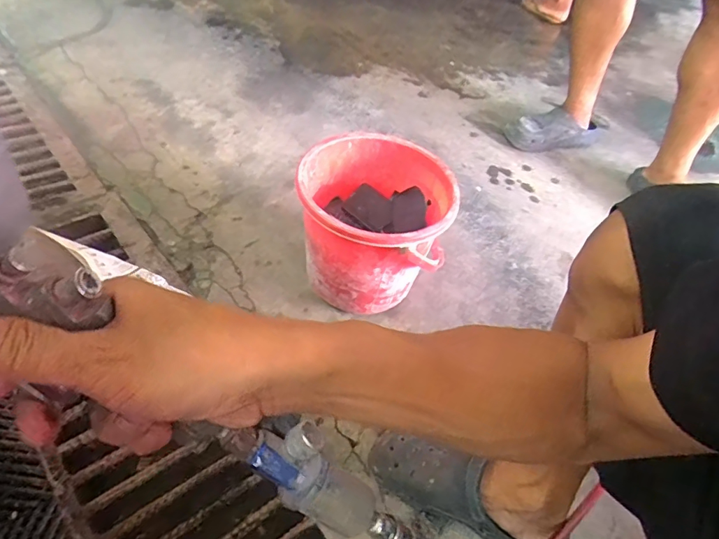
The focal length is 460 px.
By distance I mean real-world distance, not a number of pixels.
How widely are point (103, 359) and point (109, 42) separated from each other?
5.163 feet

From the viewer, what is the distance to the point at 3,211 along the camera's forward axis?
23.6cm

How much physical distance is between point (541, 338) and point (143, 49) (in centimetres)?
152.5

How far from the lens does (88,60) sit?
52.33 inches

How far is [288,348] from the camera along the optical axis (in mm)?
216

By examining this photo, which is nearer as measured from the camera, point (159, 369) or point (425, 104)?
point (159, 369)

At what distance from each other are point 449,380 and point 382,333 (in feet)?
0.164

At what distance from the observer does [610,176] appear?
122.6 centimetres

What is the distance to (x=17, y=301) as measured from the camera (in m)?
0.200

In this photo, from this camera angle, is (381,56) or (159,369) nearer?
(159,369)

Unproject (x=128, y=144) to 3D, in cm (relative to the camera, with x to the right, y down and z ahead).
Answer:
(-54.9, -29.6, 109.4)

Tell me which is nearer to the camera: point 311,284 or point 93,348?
point 93,348

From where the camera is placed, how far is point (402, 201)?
780mm

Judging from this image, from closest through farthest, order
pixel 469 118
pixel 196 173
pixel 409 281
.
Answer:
pixel 409 281 < pixel 196 173 < pixel 469 118

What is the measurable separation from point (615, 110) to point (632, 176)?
431 millimetres

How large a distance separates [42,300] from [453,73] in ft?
5.321

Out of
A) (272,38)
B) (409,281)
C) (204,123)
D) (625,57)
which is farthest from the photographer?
(625,57)

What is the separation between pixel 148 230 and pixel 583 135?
45.57 inches

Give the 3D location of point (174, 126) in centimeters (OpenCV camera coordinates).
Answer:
(-45.7, -35.2, 113.6)

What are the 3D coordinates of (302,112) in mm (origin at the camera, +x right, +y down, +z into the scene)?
(-153, -427, 1248)

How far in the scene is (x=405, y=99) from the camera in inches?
54.59

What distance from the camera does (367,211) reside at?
2.629ft

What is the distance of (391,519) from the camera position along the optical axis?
323 mm
